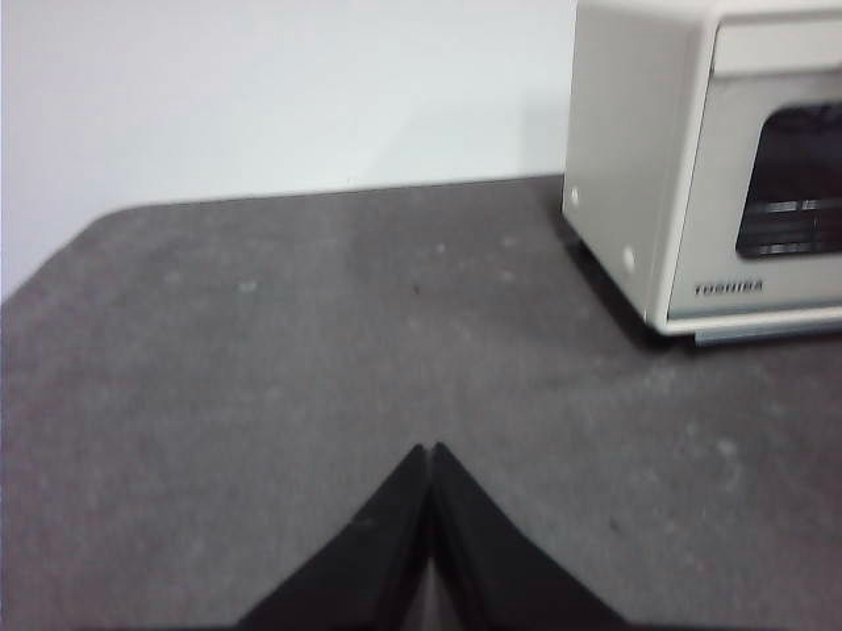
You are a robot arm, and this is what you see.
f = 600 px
Which way and how far, horizontally and vertically, to line the fingers up with the cream-white toaster oven (inches)? Tell me briefly. -> The offset is 5.6 in right and 1.1 in up.
Would the gripper still be short of the cream-white toaster oven after advancing 3 in in the direction it points? -> Yes
